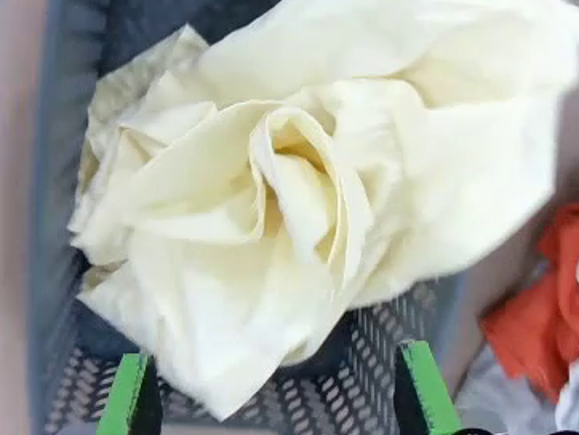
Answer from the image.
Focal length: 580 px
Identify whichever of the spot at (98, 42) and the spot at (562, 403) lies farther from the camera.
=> the spot at (562, 403)
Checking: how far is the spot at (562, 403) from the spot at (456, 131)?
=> 28.6cm
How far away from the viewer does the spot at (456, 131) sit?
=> 27.1cm
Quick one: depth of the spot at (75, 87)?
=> 28.1cm
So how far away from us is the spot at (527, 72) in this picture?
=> 25.4cm
